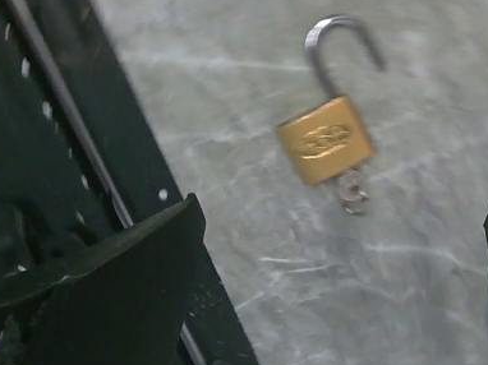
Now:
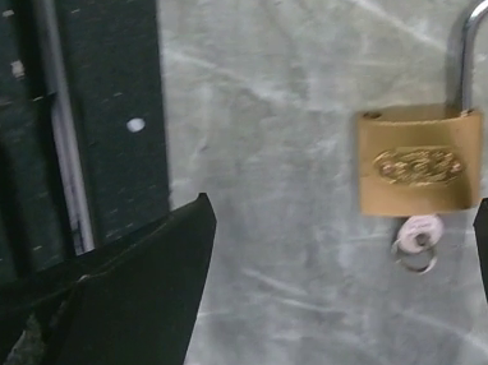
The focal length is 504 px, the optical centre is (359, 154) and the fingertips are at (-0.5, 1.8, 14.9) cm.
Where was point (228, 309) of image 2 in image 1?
[262, 292]
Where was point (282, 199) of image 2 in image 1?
[261, 200]
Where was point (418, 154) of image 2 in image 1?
[317, 134]
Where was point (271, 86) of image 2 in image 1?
[224, 132]
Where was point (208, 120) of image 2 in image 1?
[197, 168]
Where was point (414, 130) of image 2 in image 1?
[308, 121]
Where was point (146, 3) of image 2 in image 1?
[139, 116]
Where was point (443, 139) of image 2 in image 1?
[328, 119]
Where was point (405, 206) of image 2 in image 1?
[328, 169]
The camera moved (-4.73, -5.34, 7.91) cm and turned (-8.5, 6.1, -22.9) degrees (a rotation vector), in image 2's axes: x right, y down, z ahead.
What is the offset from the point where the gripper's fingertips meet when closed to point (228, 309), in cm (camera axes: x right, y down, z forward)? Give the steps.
In image 1: (262, 292)
Lens distortion: small
Without the rotation = (262, 292) rotated by (8.5, -6.1, 22.9) degrees = (177, 160)
Shift in y = 160 - 309 = -149 px
Pixels from centre = 160 - 154 = 6 px
Depth = (focal length * move down - pixels from centre * move ahead) / shift = (504 * (-5.34) - 6 * 7.91) / (-149) = (-2691.36 - 47.46) / (-149) = -2738.82 / (-149) = 18.4 cm
Right of the camera = (x - centre x) * depth / focal length = (228 - 359) * 18.4 / 504 = -4.8 cm
Down from the camera = (y - centre y) * depth / focal length = (309 - 154) * 18.4 / 504 = 5.7 cm
Offset = (right, down, depth) - fingertips = (-4.8, 5.7, 18.4) - (-0.5, 1.8, 14.9) = (-4.3, 3.9, 3.5) cm
Would closing now pinch that exact spot? no
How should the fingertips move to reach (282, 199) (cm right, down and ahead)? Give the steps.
In image 1: (261, 200)
Lens distortion: small
Without the rotation = (261, 200) rotated by (8.5, -6.1, 22.9) degrees = (209, 73)
Shift in y = 73 - 199 = -126 px
Pixels from centre = 73 - 154 = -81 px
Depth = (focal length * move down - pixels from centre * move ahead) / shift = (504 * (-5.34) - (-81) * 7.91) / (-126) = (-2691.36 - (-640.71)) / (-126) = -2050.65 / (-126) = 16.3 cm
Right of the camera = (x - centre x) * depth / focal length = (282 - 359) * 16.3 / 504 = -2.5 cm
Down from the camera = (y - centre y) * depth / focal length = (199 - 154) * 16.3 / 504 = 1.5 cm
Offset = (right, down, depth) - fingertips = (-2.5, 1.5, 16.3) - (-0.5, 1.8, 14.9) = (-2.0, -0.3, 1.4) cm
Would closing now pinch that exact spot? maybe
